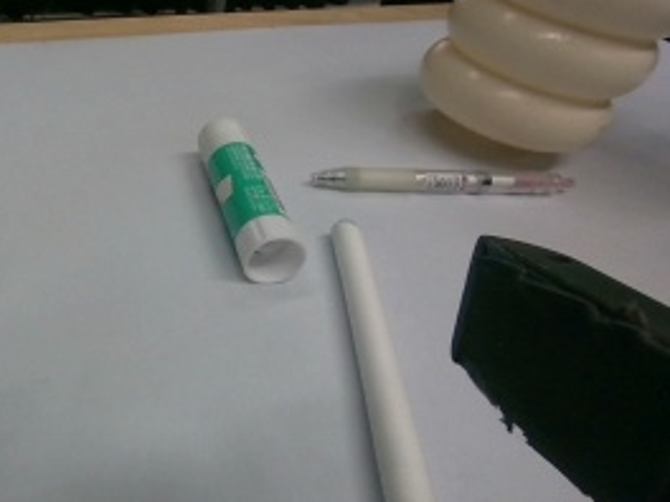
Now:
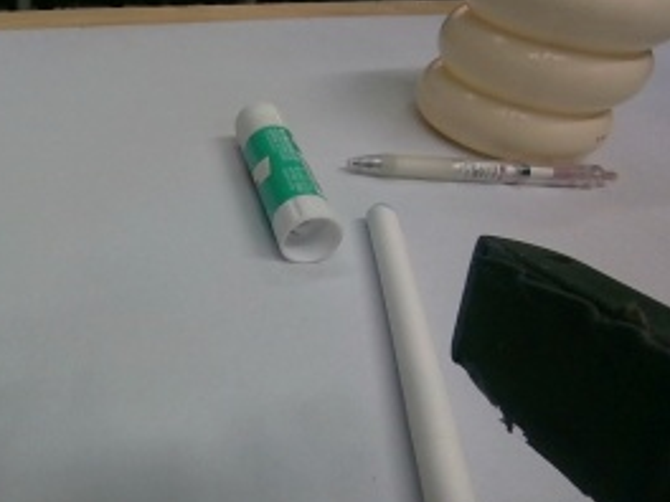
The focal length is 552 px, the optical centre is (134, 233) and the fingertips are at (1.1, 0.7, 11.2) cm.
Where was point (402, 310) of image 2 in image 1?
[367, 331]
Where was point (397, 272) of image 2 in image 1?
[361, 291]
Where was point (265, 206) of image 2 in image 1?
[228, 226]
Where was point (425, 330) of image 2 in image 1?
[390, 352]
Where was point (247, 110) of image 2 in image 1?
[210, 126]
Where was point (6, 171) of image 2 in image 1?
out of view
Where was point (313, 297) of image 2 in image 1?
[278, 319]
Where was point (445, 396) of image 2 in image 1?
[410, 423]
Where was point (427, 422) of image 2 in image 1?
[392, 449]
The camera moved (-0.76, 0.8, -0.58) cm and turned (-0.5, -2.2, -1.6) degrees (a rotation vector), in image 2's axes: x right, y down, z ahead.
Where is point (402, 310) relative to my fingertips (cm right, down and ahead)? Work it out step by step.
Same point in image 1: (367, 331)
Lens distortion: small
With the camera's turn undone = (367, 331) rotated by (0.5, 2.2, 1.6) degrees = (389, 335)
Disparity in y = 335 - 310 = 25 px
Pixels from centre = 335 - 233 = 102 px
Depth = (focal length * move down - pixels from centre * move ahead) / disparity = (552 * 0.8 - 102 * (-0.58)) / 25 = (441.6 - (-59.16)) / 25 = 500.76 / 25 = 20.0 cm
Right of the camera = (x - centre x) * depth / focal length = (402 - 134) * 20.0 / 552 = 9.7 cm
Down from the camera = (y - centre y) * depth / focal length = (310 - 233) * 20.0 / 552 = 2.8 cm
Offset = (right, down, depth) - fingertips = (9.7, 2.8, 20.0) - (1.1, 0.7, 11.2) = (8.6, 2.1, 8.8) cm
Between the fingers? no
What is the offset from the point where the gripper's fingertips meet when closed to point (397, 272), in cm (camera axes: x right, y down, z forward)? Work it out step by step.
Same point in image 1: (361, 291)
Lens distortion: small
With the camera's turn undone = (361, 291) rotated by (0.5, 2.2, 1.6) degrees = (384, 294)
Disparity in y = 294 - 272 = 22 px
Pixels from centre = 294 - 233 = 61 px
Depth = (focal length * move down - pixels from centre * move ahead) / disparity = (552 * 0.8 - 61 * (-0.58)) / 22 = (441.6 - (-35.38)) / 22 = 476.98 / 22 = 21.7 cm
Right of the camera = (x - centre x) * depth / focal length = (397 - 134) * 21.7 / 552 = 10.3 cm
Down from the camera = (y - centre y) * depth / focal length = (272 - 233) * 21.7 / 552 = 1.5 cm
Offset = (right, down, depth) - fingertips = (10.3, 1.5, 21.7) - (1.1, 0.7, 11.2) = (9.2, 0.8, 10.5) cm
Between the fingers? no
